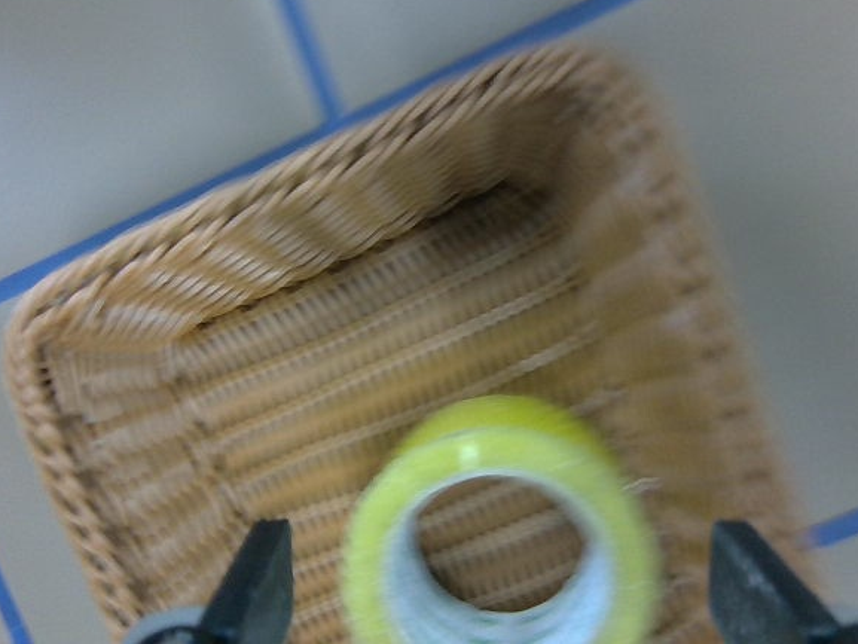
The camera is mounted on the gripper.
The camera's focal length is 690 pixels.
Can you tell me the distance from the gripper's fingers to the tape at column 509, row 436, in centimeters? 8.5 cm.
